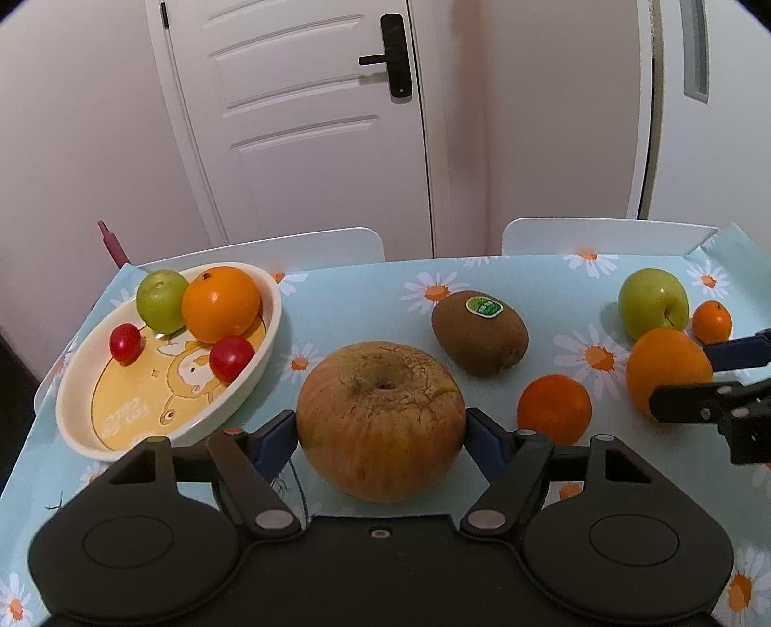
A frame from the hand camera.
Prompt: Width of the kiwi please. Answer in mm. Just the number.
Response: 47

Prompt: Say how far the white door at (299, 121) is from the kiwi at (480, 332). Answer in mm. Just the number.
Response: 1078

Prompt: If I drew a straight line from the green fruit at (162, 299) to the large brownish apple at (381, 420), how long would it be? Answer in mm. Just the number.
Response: 224

